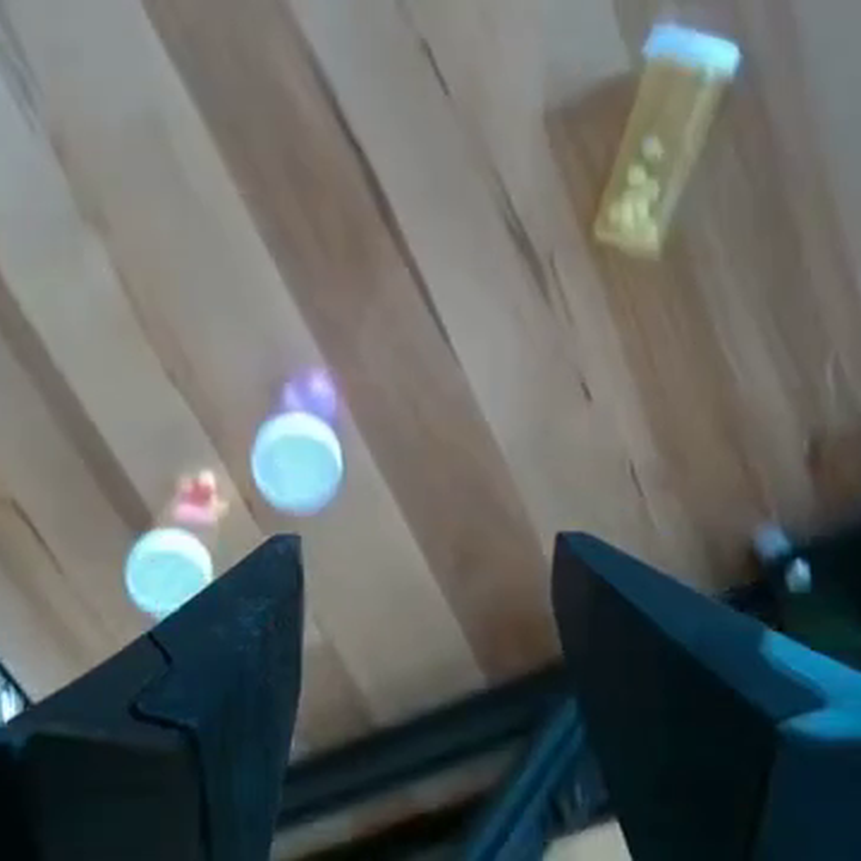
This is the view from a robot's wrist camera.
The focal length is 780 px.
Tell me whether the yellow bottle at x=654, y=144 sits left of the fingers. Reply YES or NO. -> NO.
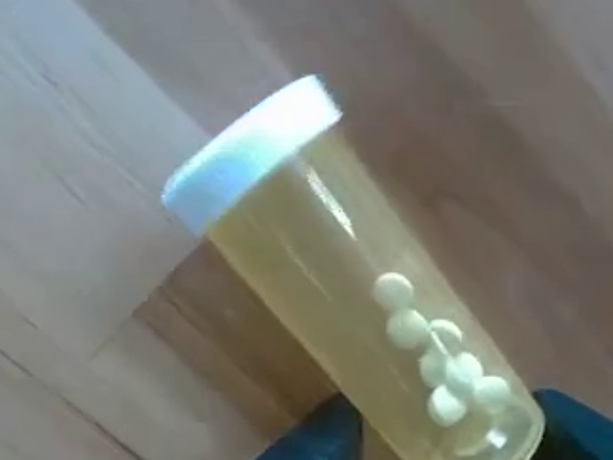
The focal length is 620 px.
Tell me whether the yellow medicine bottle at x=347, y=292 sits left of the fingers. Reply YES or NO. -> YES.
